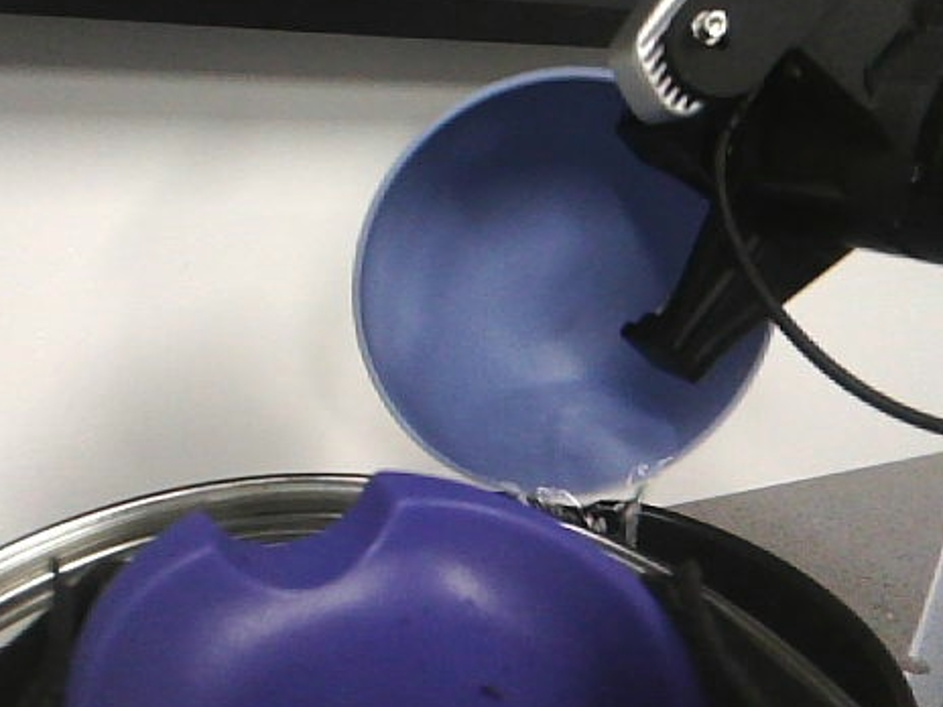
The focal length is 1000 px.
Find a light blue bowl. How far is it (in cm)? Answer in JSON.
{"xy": [523, 295], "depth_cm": 36.2}
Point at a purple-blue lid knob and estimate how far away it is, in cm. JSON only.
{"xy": [391, 701], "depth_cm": 8.8}
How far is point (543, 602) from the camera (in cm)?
9.5
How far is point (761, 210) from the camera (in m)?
0.268
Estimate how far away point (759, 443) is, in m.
0.695
